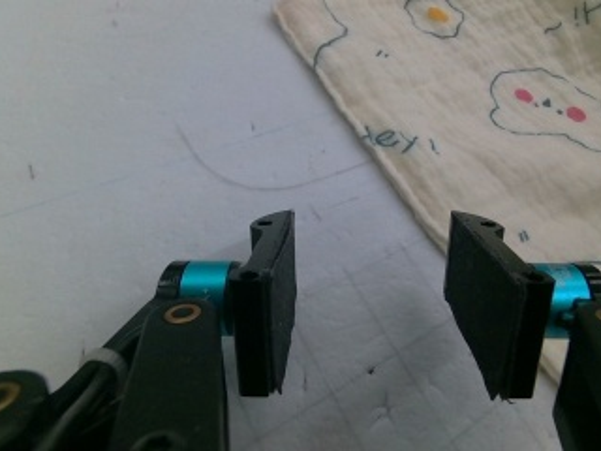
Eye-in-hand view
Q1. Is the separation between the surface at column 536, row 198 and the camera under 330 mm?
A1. Yes.

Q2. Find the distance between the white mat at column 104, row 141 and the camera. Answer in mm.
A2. Roughly 131 mm.

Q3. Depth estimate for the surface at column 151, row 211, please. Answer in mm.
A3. 121 mm, roughly.

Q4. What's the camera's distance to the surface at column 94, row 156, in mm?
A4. 128 mm or so.

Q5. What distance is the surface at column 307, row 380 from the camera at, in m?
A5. 0.101 m.

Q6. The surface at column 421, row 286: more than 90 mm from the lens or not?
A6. Yes.

